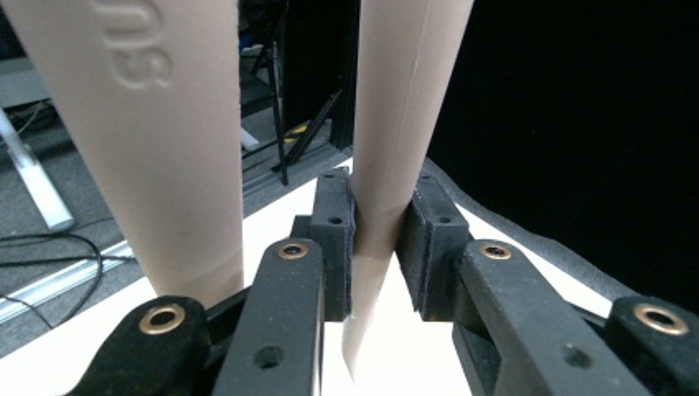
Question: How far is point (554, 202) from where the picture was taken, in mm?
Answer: 1228 millimeters

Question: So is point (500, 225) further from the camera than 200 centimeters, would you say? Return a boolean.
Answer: false

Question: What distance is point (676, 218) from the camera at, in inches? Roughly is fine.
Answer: 40 inches

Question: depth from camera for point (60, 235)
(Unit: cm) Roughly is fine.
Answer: 118 centimeters

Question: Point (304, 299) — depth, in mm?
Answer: 62 millimeters

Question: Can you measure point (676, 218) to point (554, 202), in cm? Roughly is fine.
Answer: 31 centimeters

